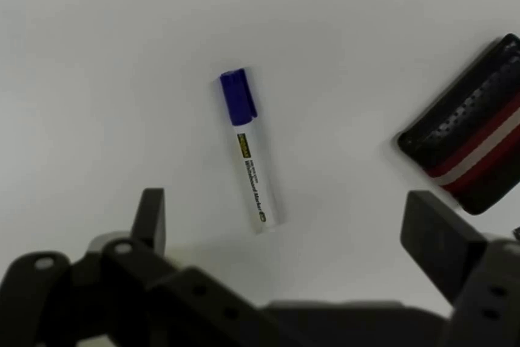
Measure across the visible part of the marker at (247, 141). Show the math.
True size ~ 12.9 cm
Edge pixels: (232, 70), (267, 230)
Apparent size = sqrt((267 - 232)**2 + (230 - 70)**2) = 164 px
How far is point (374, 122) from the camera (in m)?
0.339
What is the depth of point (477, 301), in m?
0.089
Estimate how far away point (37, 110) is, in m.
0.325
